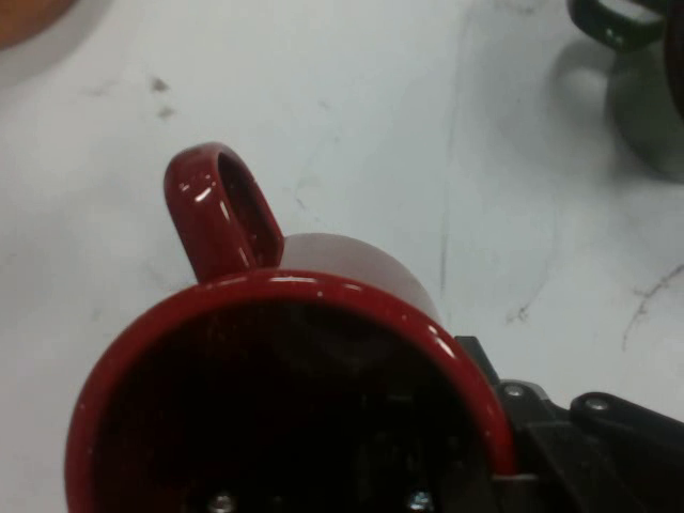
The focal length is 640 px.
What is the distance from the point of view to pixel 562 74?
10.27 inches

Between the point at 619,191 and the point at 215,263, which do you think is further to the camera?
the point at 619,191

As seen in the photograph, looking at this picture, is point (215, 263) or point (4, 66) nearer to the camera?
point (215, 263)

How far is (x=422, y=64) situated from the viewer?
0.869 feet

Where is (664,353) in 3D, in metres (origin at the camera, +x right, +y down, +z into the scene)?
(0.131, 0.040, 0.267)

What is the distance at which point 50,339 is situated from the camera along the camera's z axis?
286 mm

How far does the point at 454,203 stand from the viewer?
10.58 inches

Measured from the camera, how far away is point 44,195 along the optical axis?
28.1 centimetres

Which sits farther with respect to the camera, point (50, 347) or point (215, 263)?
point (50, 347)

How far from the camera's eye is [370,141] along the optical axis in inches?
10.60

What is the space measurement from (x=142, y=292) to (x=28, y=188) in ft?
0.218

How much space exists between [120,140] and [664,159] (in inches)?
8.62

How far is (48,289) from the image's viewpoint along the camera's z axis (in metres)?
0.284

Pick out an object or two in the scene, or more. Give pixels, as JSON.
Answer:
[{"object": "red mug", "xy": [289, 405]}, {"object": "handle", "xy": [220, 210]}, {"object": "black linkage", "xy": [576, 449]}]

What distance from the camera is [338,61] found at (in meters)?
0.267

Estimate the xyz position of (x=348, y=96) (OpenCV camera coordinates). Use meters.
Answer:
(0.003, -0.066, 0.268)

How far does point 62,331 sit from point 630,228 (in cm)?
24.4

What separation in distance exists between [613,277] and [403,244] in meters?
0.086
